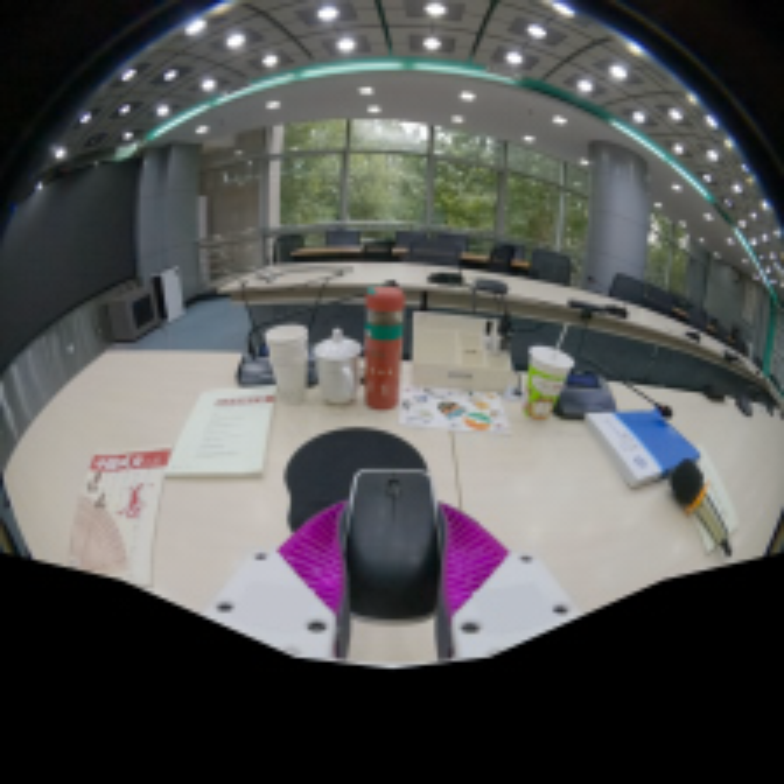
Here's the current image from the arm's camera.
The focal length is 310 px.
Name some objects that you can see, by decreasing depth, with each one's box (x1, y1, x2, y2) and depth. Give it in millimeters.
- beige box: [413, 312, 514, 392], 677 mm
- colorful sticker sheet: [399, 388, 511, 434], 596 mm
- white lidded mug: [315, 329, 360, 406], 528 mm
- white paper cup: [525, 346, 574, 420], 499 mm
- red thermos bottle: [364, 287, 406, 410], 485 mm
- pale green booklet: [168, 385, 276, 476], 484 mm
- black mouse pad: [284, 427, 427, 532], 428 mm

